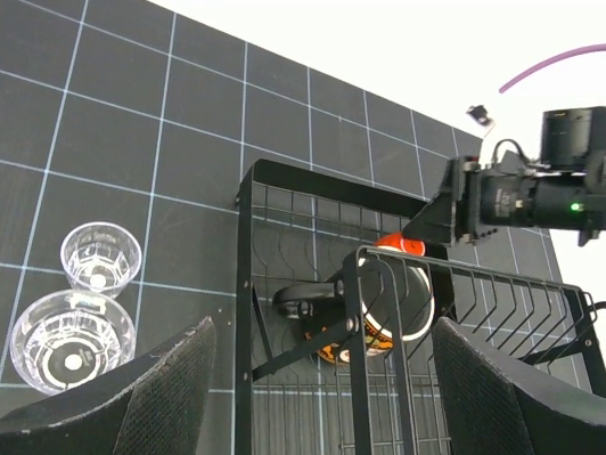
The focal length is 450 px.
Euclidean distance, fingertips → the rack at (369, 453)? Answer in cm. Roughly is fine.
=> 14 cm away.
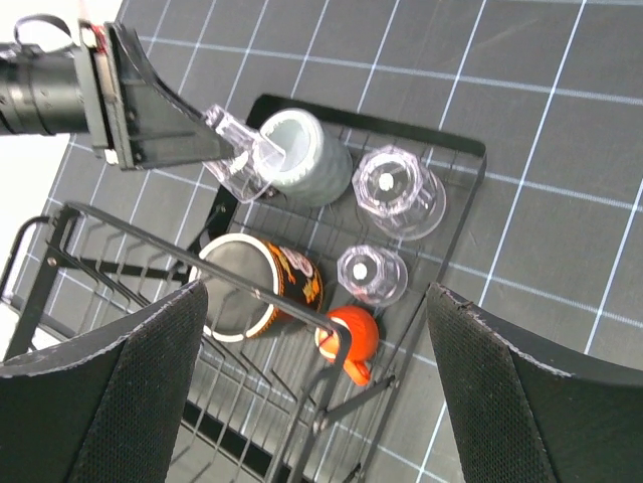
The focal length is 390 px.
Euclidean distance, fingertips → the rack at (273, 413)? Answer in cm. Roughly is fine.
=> 39 cm away.
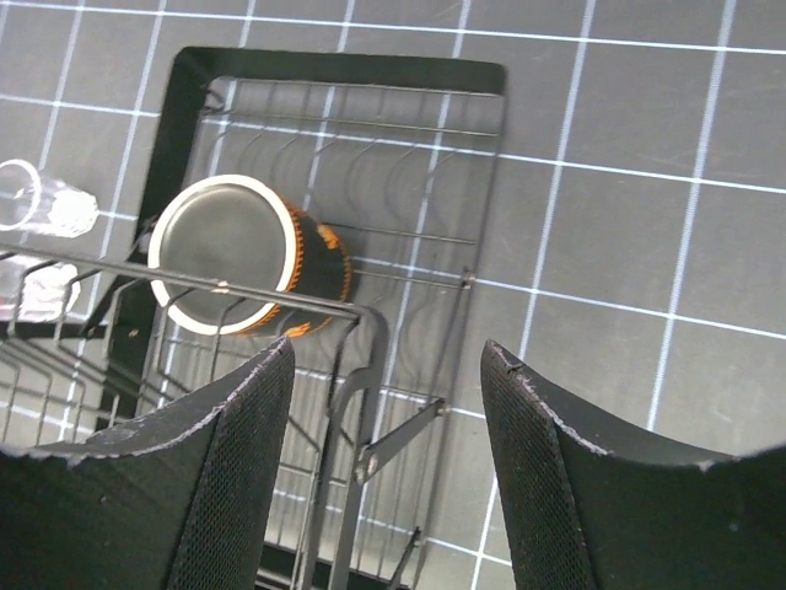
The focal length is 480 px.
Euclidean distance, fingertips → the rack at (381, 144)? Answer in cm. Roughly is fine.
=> 32 cm away.
